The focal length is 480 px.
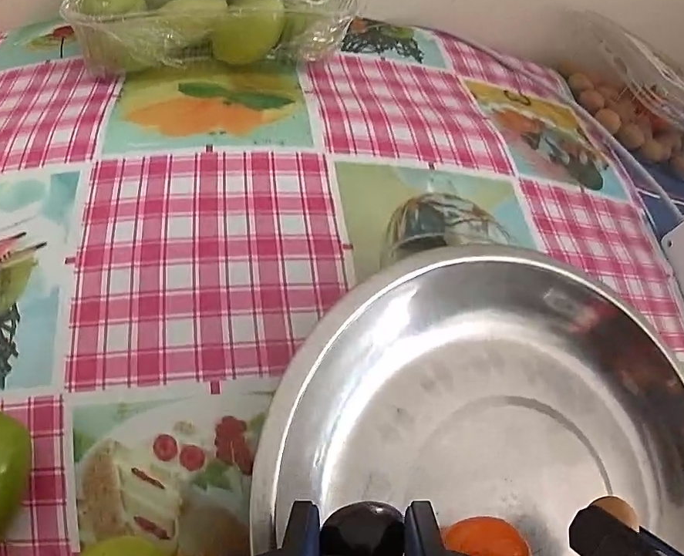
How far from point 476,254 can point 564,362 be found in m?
0.077

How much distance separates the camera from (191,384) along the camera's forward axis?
171 millimetres

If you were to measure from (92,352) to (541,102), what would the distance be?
384 millimetres

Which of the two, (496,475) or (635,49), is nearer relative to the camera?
(496,475)

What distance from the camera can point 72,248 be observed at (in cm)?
19.1

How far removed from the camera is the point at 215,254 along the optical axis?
8.03 inches

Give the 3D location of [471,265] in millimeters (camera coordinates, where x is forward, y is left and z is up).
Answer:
(195, -54, 6)

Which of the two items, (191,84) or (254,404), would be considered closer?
(254,404)

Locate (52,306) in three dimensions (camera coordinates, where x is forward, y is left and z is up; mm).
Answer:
(174, 122, -5)

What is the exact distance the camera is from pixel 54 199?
202 mm

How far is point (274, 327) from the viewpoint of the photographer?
0.193 metres

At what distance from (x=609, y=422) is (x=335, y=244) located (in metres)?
0.164

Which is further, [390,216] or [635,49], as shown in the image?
[635,49]

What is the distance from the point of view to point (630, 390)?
8.30 inches

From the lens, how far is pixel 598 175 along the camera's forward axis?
12.78 inches

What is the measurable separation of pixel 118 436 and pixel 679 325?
33.9 cm

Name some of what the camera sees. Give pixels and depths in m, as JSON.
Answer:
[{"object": "steel bowl", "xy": [412, 319], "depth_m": 0.191}, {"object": "small dark plum", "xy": [364, 547], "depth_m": 0.107}]

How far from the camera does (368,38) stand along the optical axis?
0.350 m
